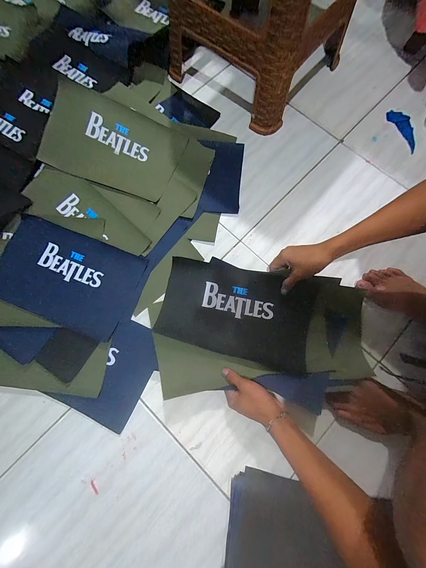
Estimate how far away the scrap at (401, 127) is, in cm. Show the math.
Edge pixels: (386, 112), (414, 150)
Physical size ~ 12.8 cm
Size in pixels = sqrt((414 - 386)**2 + (150 - 112)**2) = 47 px
Focal length ~ 230 px
Distance = focal length * physical size / size in pixels = 230 * 12.8 / 47 = 62.6 cm
